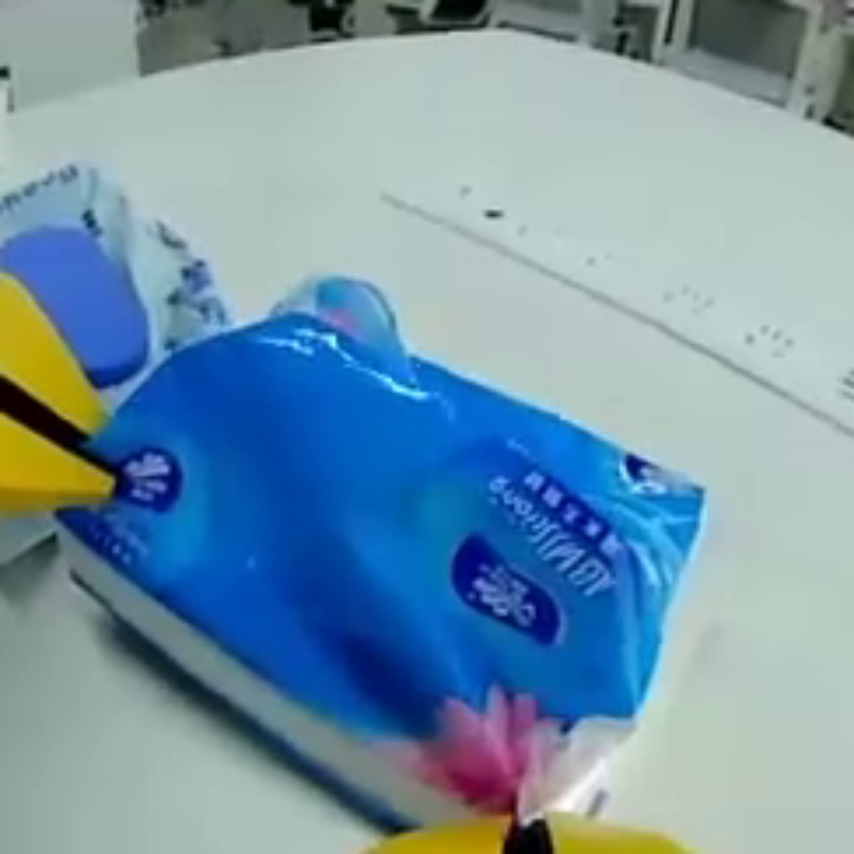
Operator: Confirm or deny: the blue tissue pack is wider than 4 cm.
a. No
b. Yes
Robot: b
